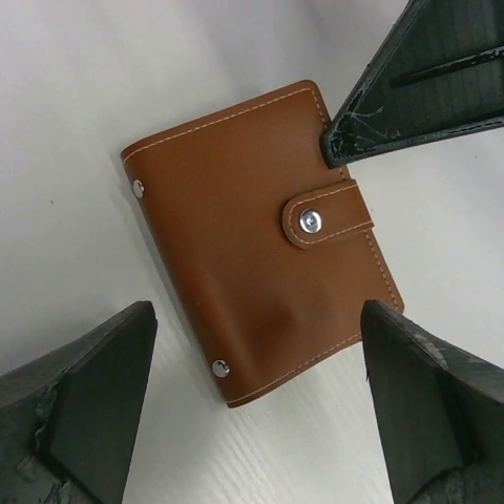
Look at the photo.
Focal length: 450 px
TCP approach distance the wallet located at x=257, y=215 (cm)	4.1
